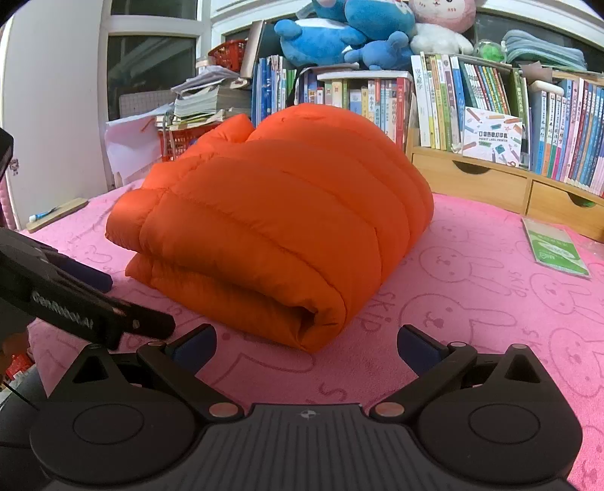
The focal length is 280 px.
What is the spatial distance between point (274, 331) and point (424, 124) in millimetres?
528

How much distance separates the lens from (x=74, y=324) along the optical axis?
8.6 centimetres

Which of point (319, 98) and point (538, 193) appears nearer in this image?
point (538, 193)

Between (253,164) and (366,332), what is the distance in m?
0.136

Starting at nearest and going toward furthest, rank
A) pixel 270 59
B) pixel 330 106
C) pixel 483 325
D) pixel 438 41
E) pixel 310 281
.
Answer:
pixel 310 281 < pixel 483 325 < pixel 330 106 < pixel 438 41 < pixel 270 59

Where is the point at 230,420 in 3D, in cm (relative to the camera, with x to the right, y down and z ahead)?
(-1.7, 3.6, 5.5)

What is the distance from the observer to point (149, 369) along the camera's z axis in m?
0.070

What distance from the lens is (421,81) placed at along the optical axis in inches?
17.88

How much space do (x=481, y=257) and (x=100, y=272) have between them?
382 millimetres

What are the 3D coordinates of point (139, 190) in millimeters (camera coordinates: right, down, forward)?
(-140, -58, 200)

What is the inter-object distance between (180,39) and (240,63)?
396 millimetres

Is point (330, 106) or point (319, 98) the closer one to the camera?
point (330, 106)

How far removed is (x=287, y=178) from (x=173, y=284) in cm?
11.4

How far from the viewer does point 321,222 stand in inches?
5.97

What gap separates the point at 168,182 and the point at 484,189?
0.485m

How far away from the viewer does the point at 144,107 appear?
66.9 cm

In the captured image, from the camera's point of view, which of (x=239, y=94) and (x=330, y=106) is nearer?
(x=330, y=106)

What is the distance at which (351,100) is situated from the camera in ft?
1.734

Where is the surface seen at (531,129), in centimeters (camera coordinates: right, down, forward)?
(41.5, -24.1, 35.6)

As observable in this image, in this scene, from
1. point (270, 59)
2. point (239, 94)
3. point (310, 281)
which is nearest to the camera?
point (310, 281)

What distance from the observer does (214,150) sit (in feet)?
0.759

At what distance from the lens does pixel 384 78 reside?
0.455 m

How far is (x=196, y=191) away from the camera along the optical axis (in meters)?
0.168
